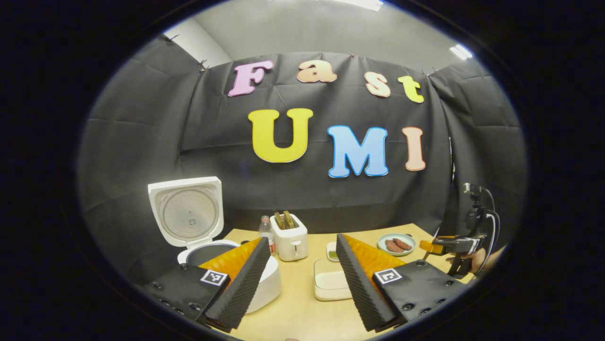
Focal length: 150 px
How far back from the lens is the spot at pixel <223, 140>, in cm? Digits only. 80.6
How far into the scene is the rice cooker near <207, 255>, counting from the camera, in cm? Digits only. 39.5
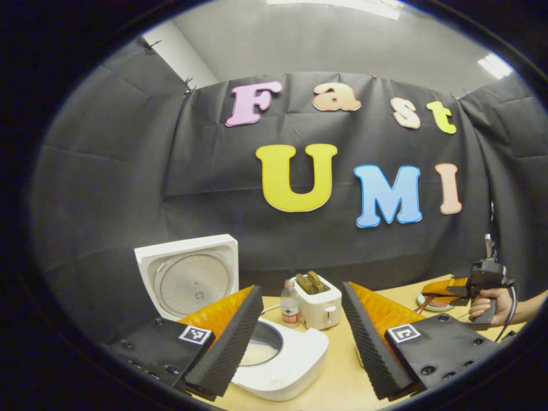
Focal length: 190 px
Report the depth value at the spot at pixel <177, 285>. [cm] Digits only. 33.5
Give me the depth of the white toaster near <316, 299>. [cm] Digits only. 53.3
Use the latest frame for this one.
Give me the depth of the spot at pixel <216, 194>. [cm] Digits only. 84.4
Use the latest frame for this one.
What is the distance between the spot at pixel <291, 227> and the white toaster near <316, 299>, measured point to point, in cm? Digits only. 38.1
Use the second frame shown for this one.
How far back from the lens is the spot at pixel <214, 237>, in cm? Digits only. 43.7
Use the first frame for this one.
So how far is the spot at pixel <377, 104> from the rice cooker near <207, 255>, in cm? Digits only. 125.5
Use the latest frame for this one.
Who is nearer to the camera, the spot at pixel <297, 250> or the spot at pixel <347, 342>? spot at pixel <347, 342>
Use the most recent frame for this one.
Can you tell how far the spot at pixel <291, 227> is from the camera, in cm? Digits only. 81.0
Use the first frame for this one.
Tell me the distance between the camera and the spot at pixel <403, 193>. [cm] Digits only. 84.1
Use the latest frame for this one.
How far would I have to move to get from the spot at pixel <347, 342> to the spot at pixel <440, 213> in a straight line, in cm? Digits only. 87.6
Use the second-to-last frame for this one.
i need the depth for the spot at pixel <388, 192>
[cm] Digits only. 84.3
